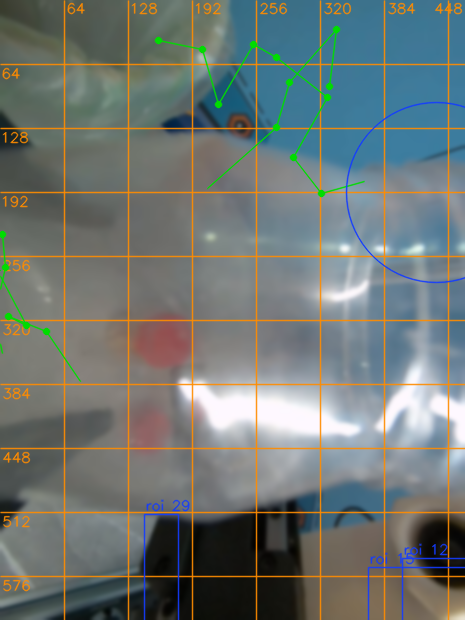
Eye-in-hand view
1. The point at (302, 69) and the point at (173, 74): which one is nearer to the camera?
point at (173, 74)
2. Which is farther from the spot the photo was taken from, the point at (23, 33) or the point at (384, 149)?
point at (384, 149)
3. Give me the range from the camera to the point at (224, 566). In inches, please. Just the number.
4.6
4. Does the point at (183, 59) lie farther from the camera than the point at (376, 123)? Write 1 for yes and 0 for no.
0
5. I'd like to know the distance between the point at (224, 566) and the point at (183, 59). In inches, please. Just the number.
10.3
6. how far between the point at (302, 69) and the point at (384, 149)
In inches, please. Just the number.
6.8
